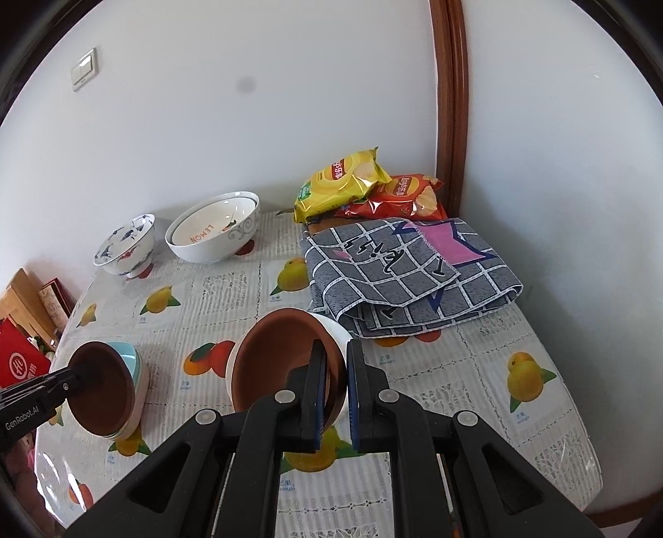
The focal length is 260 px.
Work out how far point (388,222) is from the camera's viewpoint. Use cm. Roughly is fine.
38 centimeters

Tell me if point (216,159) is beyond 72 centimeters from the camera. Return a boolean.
false

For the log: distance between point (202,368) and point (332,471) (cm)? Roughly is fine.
20 centimeters

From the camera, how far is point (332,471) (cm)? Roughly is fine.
19 centimeters

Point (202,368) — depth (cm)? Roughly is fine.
28 centimeters

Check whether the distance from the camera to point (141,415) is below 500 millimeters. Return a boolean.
true

